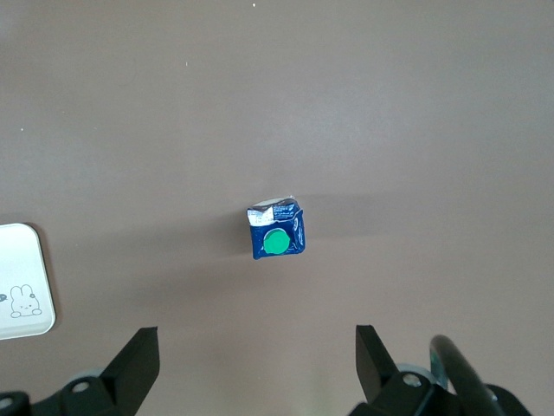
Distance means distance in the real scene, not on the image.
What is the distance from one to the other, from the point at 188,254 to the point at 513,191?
623 millimetres

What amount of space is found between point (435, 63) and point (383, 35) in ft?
0.351

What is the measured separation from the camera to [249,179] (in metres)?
0.618

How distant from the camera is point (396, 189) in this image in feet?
2.036

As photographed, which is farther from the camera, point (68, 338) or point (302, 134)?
point (68, 338)

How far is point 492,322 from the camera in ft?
2.142

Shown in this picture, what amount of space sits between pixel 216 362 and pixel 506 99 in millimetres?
738

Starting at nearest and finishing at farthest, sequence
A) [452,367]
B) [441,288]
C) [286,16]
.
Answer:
1. [452,367]
2. [286,16]
3. [441,288]

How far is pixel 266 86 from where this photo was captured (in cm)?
59.8

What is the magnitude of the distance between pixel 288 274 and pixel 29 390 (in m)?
0.573

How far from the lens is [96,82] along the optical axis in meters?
0.597

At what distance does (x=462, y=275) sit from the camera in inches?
25.22

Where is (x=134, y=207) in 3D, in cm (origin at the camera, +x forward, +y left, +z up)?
(62.4, 27.0, 0.3)

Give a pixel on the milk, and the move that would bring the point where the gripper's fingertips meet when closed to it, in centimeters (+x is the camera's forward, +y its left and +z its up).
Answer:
(277,232), offset (26.4, -0.9, 3.0)

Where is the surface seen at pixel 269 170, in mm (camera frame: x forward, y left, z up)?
(616, 17, 72)

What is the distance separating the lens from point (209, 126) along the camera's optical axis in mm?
607

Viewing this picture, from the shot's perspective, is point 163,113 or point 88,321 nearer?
point 163,113

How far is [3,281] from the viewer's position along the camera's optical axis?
2.086ft
